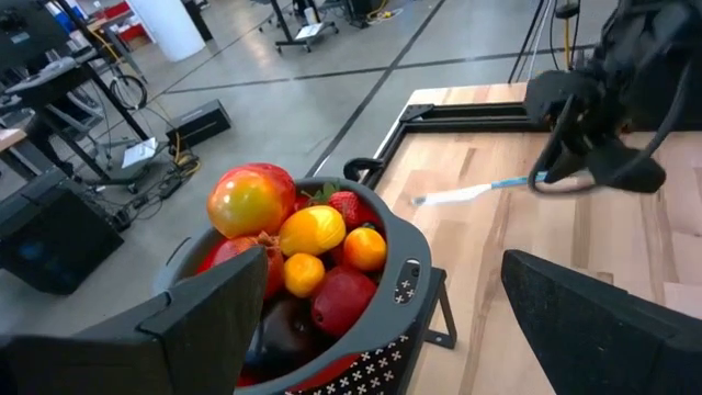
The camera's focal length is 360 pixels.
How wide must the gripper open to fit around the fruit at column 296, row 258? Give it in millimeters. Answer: Something like 29mm.
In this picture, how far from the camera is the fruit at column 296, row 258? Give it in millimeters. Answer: Approximately 253mm.
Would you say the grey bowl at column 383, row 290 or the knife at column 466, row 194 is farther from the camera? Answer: My answer is the knife.
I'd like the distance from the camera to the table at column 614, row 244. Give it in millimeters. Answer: Maybe 427mm.
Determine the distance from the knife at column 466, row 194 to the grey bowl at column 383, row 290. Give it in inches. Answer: About 15in, straight-line.
